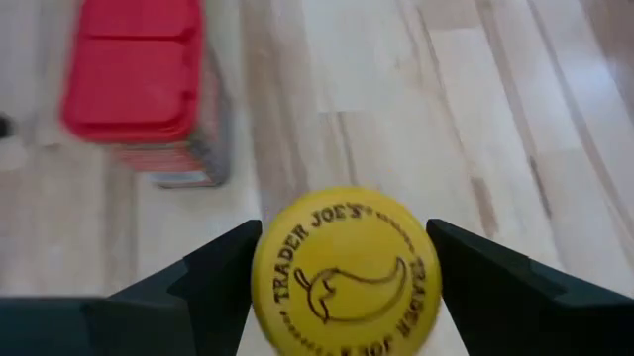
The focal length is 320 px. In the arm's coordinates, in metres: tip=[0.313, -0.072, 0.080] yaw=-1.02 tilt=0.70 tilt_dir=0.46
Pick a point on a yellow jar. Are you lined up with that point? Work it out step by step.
Yellow jar: pixel (347, 277)
Spot straight below the gripper: (348, 236)
Error right in the picture ≈ -0.005 m
Error up in the picture ≈ -0.016 m
Picture right, in the arm's axes = (cos(yaw), sin(yaw)) = (cos(-1.02), sin(-1.02)) = (0.523, -0.852)
Picture up, in the arm's axes = (-sin(yaw), cos(yaw)) = (0.852, 0.523)
Move = error right · picture right + error up · picture up = -0.005 · (0.523, -0.852) + (-0.016) · (0.852, 0.523) = (-0.016, -0.004) m
Target = tip + move = (0.313, -0.072) + (-0.016, -0.004) = (0.297, -0.076) m
Distance to move = √((-0.016)² + (-0.004)²) = 0.016 m
Lined up (within 0.02 m)? 0.016 < 0.02, so yes
